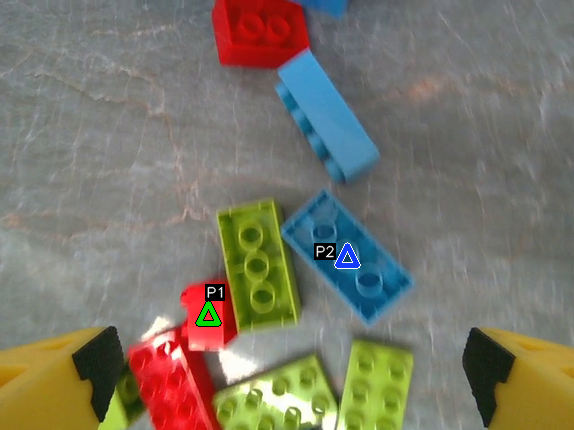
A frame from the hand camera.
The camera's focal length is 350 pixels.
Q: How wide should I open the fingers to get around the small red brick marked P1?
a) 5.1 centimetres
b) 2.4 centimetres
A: b
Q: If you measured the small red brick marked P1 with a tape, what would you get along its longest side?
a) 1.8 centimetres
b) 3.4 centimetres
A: b
